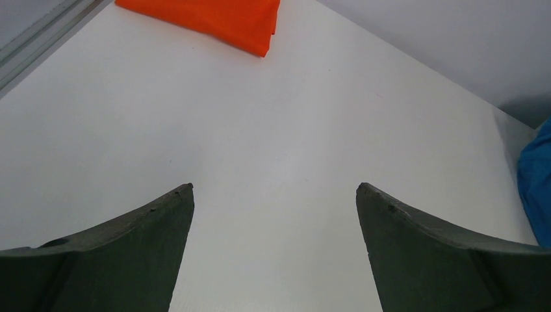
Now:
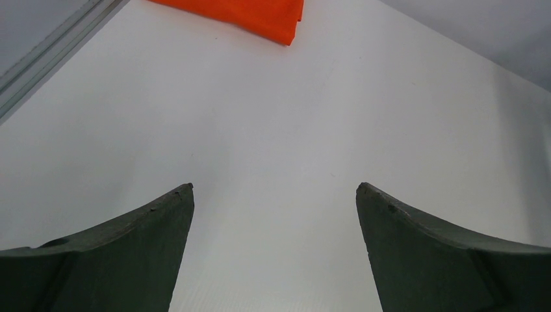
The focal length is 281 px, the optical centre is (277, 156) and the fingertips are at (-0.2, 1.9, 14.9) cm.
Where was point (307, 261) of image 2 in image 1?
[288, 263]
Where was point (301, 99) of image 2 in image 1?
[275, 107]
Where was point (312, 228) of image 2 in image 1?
[293, 231]
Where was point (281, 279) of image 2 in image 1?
[263, 282]
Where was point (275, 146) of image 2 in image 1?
[251, 152]
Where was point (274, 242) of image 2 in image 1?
[255, 244]
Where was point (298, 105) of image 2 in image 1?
[273, 113]
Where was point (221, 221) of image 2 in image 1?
[200, 224]
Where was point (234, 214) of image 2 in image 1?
[213, 217]
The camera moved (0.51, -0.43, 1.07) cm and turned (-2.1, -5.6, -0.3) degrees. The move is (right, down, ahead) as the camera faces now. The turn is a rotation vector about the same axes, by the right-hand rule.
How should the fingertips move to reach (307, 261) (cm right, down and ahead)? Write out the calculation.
Match in image 1: (288, 263)
Lens distortion: small
Without the rotation = (288, 263) rotated by (2.1, 5.6, 0.3) degrees = (315, 252)
Disparity in y = 252 - 261 = -9 px, too small to triangulate
Estimated depth: about 30.7 cm
Right of the camera: about 3.2 cm
Down from the camera: about 11.6 cm
Offset = (right, down, depth) - fingertips = (3.2, 11.6, 30.7) - (-0.2, 1.9, 14.9) = (3.4, 9.7, 15.8) cm
Between the fingers? no
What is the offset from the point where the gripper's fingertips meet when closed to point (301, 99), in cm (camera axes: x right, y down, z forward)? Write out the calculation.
Match in image 1: (275, 107)
Lens distortion: small
Without the rotation = (275, 107) rotated by (2.1, 5.6, 0.3) degrees = (303, 96)
Disparity in y = 96 - 99 = -3 px, too small to triangulate
Estimated depth: about 39.6 cm
Right of the camera = (x - centre x) * depth / focal length = (301 - 277) * 39.6 / 281 = 3.4 cm
Down from the camera = (y - centre y) * depth / focal length = (99 - 156) * 39.6 / 281 = -8.0 cm
Offset = (right, down, depth) - fingertips = (3.4, -8.0, 39.6) - (-0.2, 1.9, 14.9) = (3.6, -9.9, 24.7) cm
Between the fingers? no
